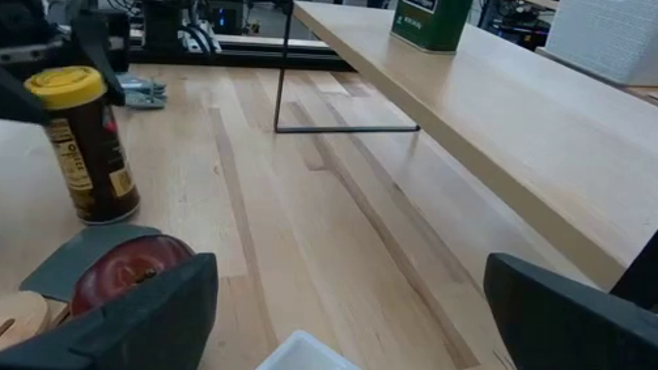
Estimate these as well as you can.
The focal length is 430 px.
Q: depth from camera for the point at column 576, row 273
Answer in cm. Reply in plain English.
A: About 37.4 centimetres from the camera.
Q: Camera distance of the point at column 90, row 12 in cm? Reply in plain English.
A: It's roughly 33.2 centimetres from the lens.
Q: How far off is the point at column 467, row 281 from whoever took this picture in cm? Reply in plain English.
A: I'd estimate 34.3 centimetres.
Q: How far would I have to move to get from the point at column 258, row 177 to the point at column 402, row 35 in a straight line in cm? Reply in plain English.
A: Approximately 18.3 centimetres.
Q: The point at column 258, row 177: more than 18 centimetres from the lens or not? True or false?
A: true
